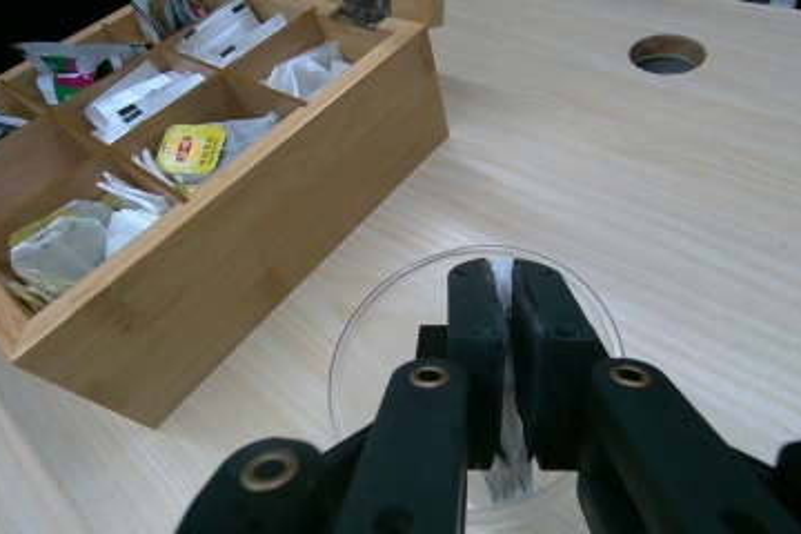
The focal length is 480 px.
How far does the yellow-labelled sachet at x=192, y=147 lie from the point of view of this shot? Around 0.241 m.
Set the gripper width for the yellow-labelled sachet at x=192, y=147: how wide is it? 0.031 m wide.
